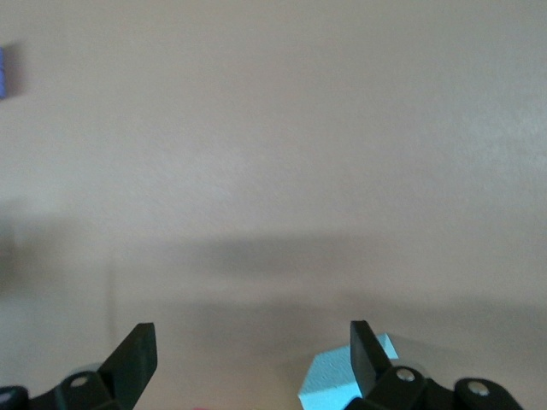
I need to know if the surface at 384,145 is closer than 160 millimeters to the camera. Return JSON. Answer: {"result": false}
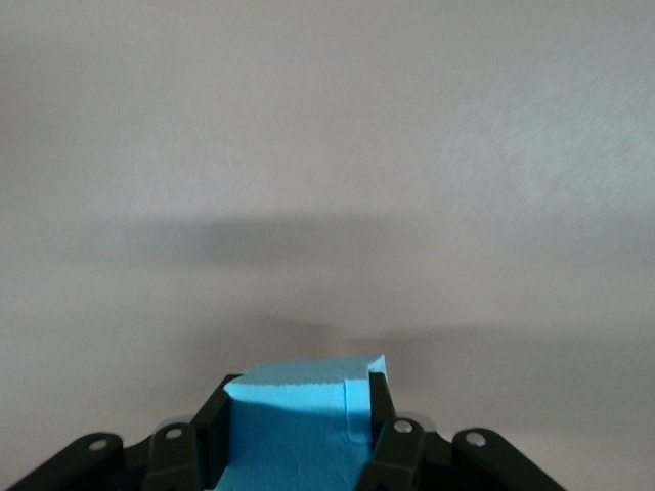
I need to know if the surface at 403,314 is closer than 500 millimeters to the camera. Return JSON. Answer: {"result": true}
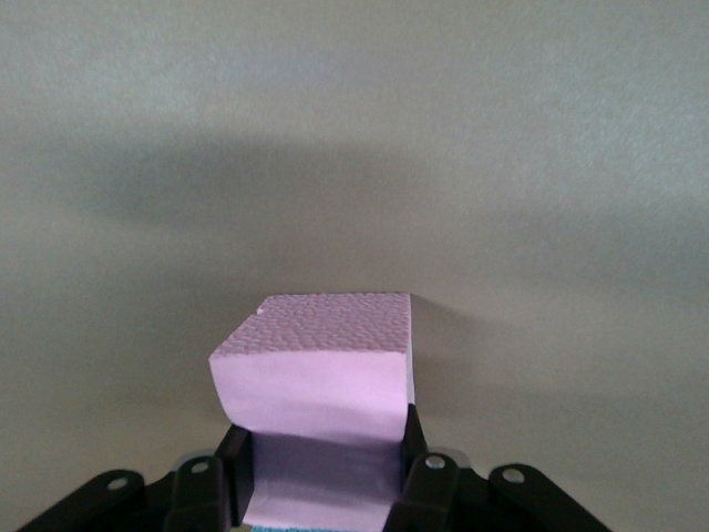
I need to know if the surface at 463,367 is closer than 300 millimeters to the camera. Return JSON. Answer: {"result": true}
